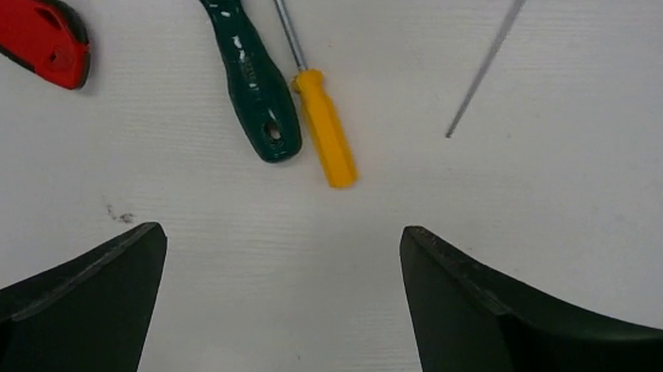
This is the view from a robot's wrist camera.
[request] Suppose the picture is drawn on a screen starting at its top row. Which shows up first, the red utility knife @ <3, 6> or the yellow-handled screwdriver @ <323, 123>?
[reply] The red utility knife.
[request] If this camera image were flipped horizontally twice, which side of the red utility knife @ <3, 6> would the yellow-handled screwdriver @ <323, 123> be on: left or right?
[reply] Right.
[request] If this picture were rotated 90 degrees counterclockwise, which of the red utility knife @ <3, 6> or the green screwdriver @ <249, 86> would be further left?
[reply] The red utility knife.
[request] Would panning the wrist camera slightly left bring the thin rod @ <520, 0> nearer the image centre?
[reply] No.
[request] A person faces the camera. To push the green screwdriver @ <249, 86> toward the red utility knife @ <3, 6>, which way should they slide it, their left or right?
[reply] Right.
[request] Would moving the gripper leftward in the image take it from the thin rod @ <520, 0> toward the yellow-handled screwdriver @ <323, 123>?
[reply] Yes.
